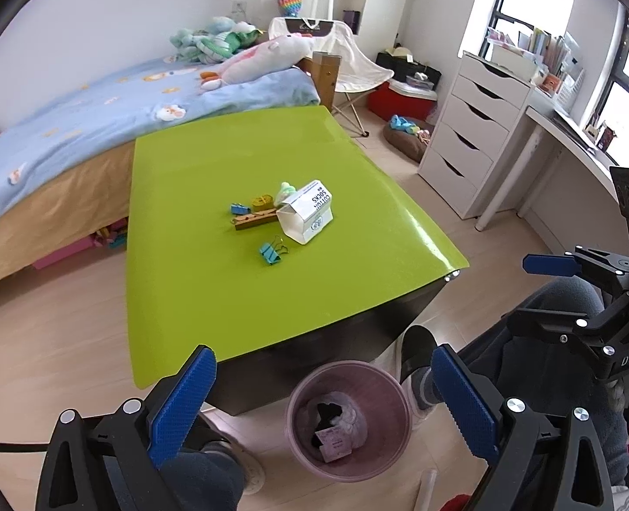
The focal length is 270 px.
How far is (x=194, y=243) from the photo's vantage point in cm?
32.5

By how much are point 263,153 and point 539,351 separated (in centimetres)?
53.4

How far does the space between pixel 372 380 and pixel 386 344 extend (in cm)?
11.9

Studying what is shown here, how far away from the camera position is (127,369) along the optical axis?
53.3 centimetres

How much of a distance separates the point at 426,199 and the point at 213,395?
44.11 inches

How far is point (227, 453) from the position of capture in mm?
372

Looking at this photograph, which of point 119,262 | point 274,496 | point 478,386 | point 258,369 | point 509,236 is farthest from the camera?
point 509,236

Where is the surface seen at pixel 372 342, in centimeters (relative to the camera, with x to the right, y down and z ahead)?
(10.4, 15.7, 45.8)

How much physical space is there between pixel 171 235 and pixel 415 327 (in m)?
0.626

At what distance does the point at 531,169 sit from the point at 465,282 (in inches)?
28.60

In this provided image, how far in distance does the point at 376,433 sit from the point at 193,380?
0.529 metres

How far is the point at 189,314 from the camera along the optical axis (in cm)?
26.4

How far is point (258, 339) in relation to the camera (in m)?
0.257

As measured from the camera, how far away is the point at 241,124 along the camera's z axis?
554 millimetres

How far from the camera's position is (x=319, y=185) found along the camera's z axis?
343 millimetres

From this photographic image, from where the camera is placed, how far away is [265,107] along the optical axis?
2.075 ft

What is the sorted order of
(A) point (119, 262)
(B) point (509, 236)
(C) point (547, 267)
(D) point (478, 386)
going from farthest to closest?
(B) point (509, 236)
(A) point (119, 262)
(C) point (547, 267)
(D) point (478, 386)

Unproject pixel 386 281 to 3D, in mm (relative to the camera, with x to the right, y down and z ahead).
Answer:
(89, 32, 323)

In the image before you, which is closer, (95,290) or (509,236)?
(95,290)

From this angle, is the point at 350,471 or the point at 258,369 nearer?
the point at 258,369

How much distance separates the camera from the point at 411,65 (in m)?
1.344

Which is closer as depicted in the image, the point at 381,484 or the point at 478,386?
the point at 478,386

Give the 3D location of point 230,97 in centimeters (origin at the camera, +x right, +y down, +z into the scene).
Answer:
(-22.1, -41.4, 59.0)
